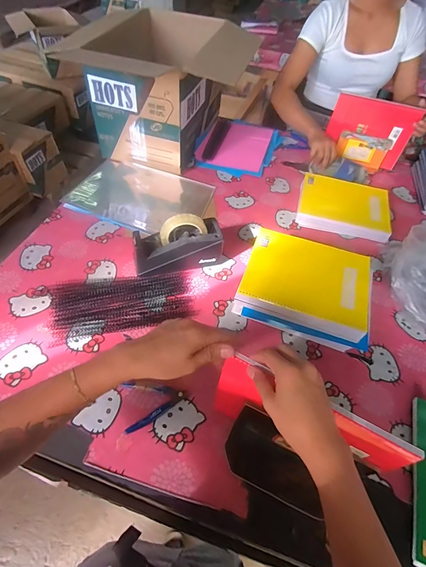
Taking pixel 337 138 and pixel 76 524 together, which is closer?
pixel 337 138

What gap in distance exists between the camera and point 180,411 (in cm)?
57.2

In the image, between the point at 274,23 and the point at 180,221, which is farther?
the point at 274,23

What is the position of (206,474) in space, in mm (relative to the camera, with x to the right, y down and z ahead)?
(-11, 309, 517)

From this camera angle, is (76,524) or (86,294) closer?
(86,294)

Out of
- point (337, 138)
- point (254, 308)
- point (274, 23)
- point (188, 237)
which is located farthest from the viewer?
point (274, 23)

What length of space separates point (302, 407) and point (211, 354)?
0.122 metres

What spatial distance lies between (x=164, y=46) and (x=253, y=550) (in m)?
1.473

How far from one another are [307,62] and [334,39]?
0.105m

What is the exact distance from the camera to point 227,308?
716 mm

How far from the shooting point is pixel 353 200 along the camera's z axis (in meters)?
0.930

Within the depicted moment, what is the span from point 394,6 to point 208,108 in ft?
2.204

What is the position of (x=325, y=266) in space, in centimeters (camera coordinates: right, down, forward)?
(23.8, -3.6, 67.4)

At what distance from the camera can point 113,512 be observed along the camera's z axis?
123.7 cm

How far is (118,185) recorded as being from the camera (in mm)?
1018

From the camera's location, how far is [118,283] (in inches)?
28.81

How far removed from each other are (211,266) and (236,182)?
36.9cm

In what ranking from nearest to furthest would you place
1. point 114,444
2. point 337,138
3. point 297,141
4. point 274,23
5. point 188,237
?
point 114,444, point 188,237, point 337,138, point 297,141, point 274,23

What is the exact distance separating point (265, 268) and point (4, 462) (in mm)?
509

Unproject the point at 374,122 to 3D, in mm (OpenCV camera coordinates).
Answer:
(520, -520, 1029)

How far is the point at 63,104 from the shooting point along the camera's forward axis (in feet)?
7.874

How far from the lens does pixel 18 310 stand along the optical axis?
67.4cm

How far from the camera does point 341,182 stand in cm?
97.9
